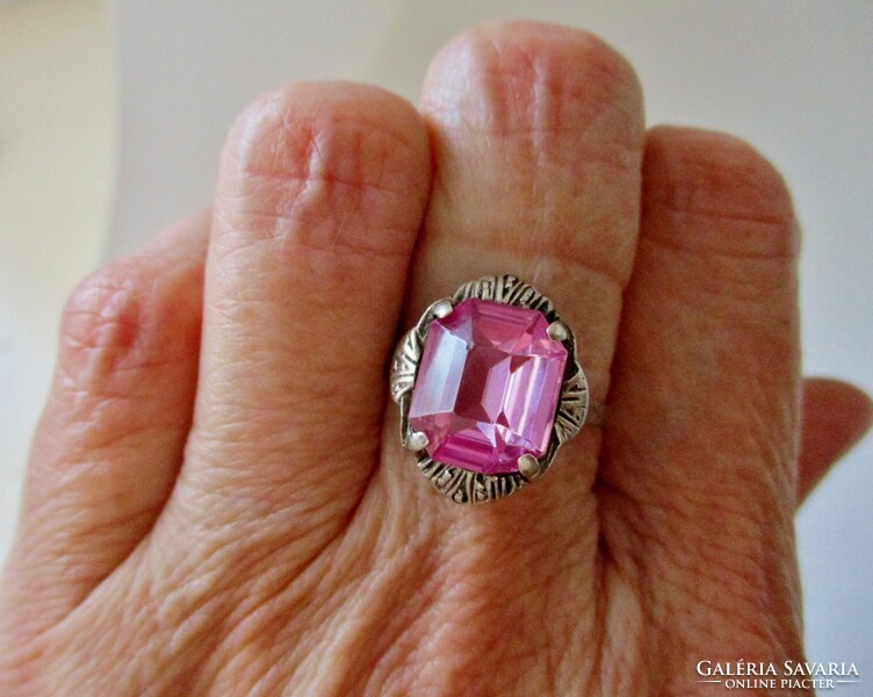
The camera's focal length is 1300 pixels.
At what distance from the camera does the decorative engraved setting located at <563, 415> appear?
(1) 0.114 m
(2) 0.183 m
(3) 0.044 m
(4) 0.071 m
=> (1) 0.114 m
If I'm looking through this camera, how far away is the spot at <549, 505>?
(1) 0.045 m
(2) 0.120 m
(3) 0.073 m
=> (2) 0.120 m
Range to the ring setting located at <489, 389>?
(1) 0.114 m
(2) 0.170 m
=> (1) 0.114 m
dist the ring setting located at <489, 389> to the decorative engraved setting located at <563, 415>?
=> 0.007 m.
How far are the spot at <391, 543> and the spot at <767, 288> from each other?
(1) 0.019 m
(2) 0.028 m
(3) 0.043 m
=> (3) 0.043 m
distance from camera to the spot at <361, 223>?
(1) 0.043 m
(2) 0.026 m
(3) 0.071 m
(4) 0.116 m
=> (4) 0.116 m
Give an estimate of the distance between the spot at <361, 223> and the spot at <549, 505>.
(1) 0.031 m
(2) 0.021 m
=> (1) 0.031 m
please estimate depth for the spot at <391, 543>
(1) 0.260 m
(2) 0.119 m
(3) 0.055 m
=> (2) 0.119 m
